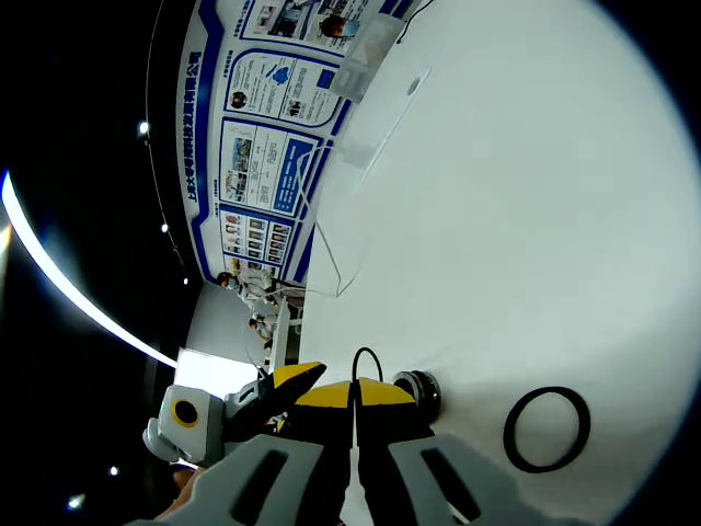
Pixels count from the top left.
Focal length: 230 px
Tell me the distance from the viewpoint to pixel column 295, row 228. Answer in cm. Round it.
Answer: 300 cm.
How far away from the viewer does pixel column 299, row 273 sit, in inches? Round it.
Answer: 152 in.
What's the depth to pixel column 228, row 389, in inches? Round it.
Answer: 126 in.
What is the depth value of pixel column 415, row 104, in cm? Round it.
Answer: 27 cm.
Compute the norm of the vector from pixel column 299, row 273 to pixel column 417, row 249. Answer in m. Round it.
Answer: 3.79 m.
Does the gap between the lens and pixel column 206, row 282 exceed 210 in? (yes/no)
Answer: No.
